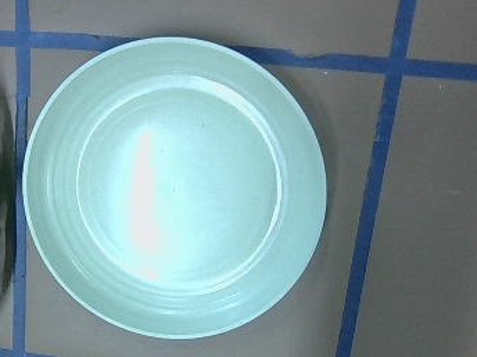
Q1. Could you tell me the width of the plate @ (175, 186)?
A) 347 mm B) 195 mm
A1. B

